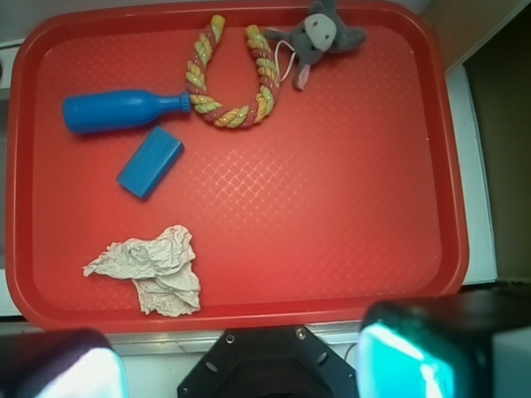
Seen in the photo, is the blue bottle positioned left or right of the red tray @ (358, 209)?
A) left
B) right
Answer:
A
Regarding the picture, is the red tray @ (358, 209) down or up from the blue bottle?
A) down
B) up
Answer:
A
Based on the photo, is the blue bottle too wide to grip with fingers that open to 5.2 centimetres?
A) No
B) Yes
Answer:
A
